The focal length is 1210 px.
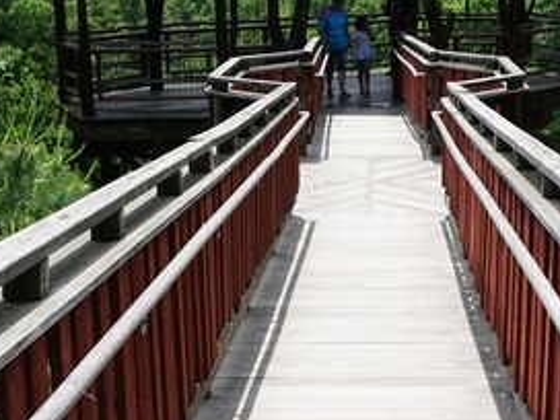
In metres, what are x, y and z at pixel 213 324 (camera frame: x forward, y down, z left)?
(6.27, 0.59, 0.34)

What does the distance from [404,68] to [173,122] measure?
13.4 feet

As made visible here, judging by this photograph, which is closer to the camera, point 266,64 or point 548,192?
point 548,192

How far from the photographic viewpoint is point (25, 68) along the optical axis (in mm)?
36768

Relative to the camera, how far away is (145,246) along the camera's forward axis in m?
4.79

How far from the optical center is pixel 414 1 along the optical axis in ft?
76.4

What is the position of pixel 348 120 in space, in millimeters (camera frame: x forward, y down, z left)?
(18365, -1368, -1059)

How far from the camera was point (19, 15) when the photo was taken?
34.7m

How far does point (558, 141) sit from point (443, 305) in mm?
25637

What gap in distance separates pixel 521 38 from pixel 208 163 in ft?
49.3

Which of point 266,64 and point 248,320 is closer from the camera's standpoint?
point 248,320

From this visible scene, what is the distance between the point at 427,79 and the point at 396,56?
200 inches

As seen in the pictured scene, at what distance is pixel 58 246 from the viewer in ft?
12.0

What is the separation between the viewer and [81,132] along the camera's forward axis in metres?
18.6

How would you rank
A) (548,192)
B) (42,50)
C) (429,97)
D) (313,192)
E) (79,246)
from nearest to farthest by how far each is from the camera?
(79,246) < (548,192) < (313,192) < (429,97) < (42,50)

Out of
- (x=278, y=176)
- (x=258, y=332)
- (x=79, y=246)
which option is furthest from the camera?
(x=278, y=176)

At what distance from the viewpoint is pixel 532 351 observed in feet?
17.2

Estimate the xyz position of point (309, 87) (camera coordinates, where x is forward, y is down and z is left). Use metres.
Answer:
(16.61, -1.69, -0.42)

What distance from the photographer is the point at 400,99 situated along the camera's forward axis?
833 inches

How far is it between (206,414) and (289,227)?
4789 mm

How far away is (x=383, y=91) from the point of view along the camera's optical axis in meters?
23.2

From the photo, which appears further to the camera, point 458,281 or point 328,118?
point 328,118

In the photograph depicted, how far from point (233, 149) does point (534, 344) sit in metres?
3.24
